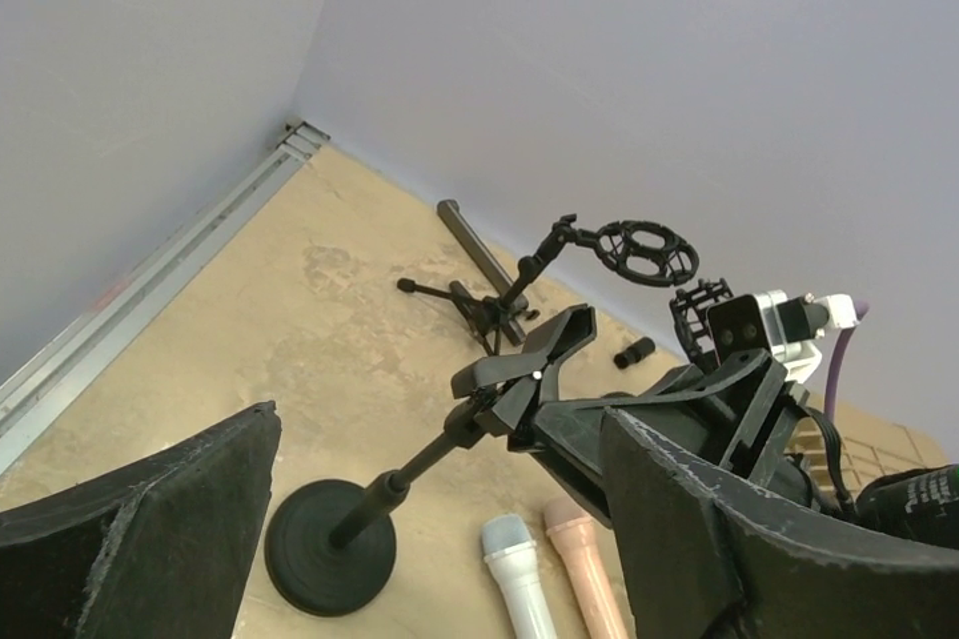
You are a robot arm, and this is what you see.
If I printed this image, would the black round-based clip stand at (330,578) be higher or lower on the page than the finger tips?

In the image, the black round-based clip stand at (330,578) appears lower than the finger tips.

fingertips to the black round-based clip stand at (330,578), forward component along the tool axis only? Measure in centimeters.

7.0cm along the approach axis.

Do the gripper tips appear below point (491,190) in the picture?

Yes.

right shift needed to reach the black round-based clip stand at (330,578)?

No.

